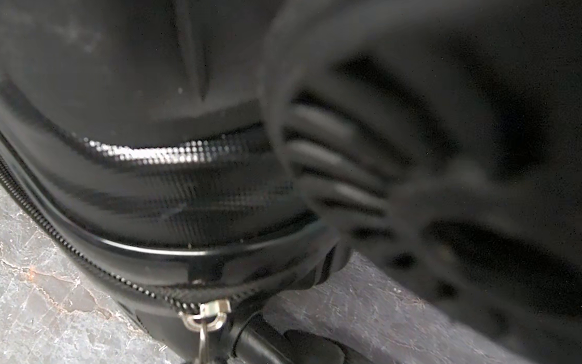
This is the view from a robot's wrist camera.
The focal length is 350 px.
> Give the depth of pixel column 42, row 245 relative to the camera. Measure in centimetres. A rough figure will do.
Approximately 22 cm.
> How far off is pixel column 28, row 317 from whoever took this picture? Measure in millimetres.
Approximately 183 mm.
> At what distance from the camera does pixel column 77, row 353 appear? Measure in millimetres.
Approximately 175 mm.
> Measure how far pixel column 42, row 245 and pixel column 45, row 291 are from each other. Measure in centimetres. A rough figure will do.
Approximately 4 cm.
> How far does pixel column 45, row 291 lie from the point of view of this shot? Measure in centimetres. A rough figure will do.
Approximately 20 cm.
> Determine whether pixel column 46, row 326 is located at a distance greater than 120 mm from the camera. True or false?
True.
